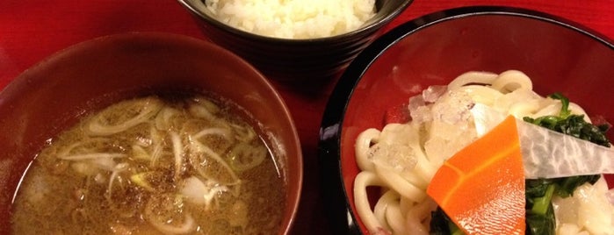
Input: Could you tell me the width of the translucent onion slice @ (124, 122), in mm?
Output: 11 millimetres.
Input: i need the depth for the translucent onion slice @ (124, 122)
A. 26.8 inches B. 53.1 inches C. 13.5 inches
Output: C
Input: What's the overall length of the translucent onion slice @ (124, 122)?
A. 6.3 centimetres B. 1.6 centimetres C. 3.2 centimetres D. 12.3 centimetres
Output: C
